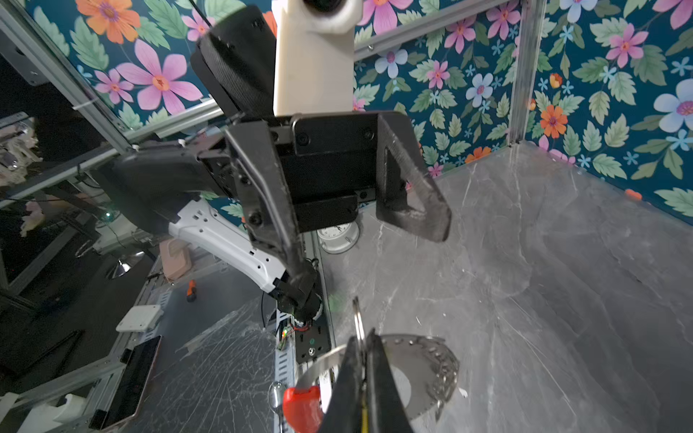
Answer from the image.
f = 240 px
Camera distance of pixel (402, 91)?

Around 67.0 cm

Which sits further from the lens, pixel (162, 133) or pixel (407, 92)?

Pixel (407, 92)

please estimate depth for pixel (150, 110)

Around 53.7 cm

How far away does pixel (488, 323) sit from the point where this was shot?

Around 44.3 cm

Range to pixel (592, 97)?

Around 57.6 cm

